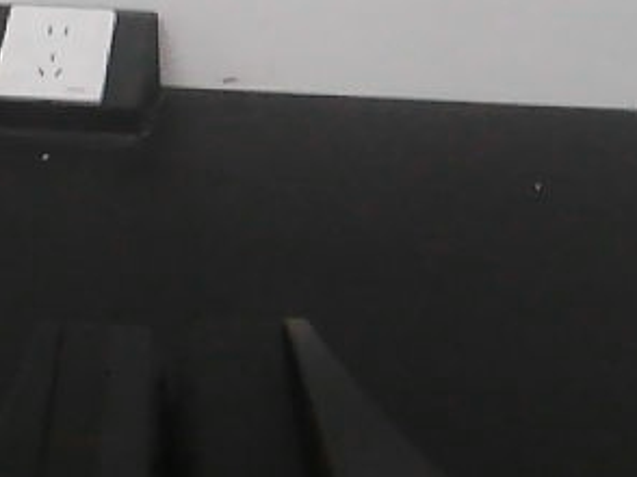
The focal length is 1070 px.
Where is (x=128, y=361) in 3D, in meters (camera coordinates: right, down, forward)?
(-0.019, 0.012, 0.106)

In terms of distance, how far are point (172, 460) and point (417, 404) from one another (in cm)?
47.6

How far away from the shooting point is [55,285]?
0.625 meters

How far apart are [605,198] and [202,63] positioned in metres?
0.322

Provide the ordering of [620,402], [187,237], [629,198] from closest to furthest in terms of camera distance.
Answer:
[620,402] → [187,237] → [629,198]

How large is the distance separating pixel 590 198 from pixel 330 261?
0.639 ft

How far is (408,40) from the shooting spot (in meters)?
0.842

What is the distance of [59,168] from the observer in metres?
0.742

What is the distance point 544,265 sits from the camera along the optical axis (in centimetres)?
67.8

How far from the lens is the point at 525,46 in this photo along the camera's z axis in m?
0.843

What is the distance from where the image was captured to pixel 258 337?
0.373ft

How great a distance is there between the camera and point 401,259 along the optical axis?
2.209 ft

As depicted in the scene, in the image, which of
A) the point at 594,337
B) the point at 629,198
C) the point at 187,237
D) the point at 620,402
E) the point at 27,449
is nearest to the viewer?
the point at 27,449

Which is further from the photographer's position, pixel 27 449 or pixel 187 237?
pixel 187 237

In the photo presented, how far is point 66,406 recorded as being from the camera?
0.324 feet

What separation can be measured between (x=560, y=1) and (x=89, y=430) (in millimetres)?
779

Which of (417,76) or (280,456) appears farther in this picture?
(417,76)

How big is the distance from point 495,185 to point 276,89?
0.207 metres

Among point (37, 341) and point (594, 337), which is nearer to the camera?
point (37, 341)

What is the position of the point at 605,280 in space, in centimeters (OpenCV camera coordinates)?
(16.6, 2.3, 66.9)

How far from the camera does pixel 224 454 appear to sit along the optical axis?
9.7 centimetres

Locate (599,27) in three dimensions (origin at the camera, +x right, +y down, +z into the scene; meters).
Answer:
(0.209, -0.161, 0.833)

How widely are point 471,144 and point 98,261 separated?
0.990 ft
